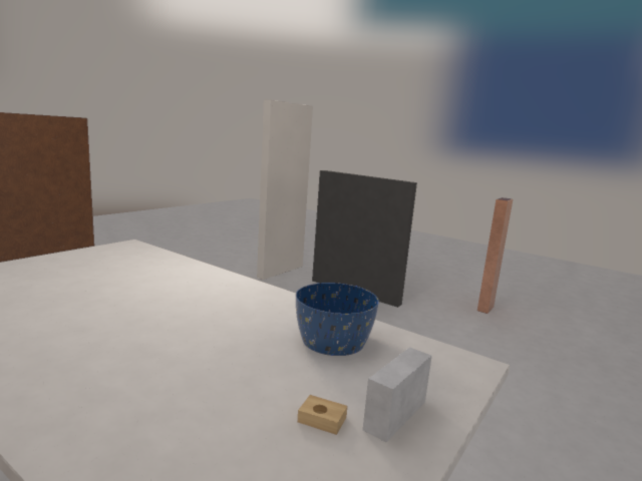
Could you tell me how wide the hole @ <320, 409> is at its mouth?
3 centimetres

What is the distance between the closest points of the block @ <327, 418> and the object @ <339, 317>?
19 centimetres

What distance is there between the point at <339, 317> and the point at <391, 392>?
28 centimetres

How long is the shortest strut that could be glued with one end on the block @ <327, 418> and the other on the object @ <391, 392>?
4 centimetres

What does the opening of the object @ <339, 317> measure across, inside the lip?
20 centimetres

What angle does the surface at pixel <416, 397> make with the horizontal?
90°

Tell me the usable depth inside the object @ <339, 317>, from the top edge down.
11 centimetres

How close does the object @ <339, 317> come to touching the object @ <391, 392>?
16 centimetres

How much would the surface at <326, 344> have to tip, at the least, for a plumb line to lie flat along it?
16°

